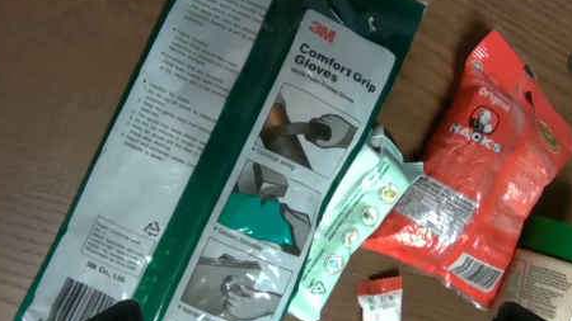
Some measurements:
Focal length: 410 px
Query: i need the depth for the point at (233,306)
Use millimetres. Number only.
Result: 228
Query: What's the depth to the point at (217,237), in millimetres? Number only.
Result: 228
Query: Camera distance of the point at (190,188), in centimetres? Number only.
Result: 23
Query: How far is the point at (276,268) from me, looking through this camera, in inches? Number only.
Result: 9
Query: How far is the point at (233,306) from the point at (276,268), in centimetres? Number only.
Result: 3
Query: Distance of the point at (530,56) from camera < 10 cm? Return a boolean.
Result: False
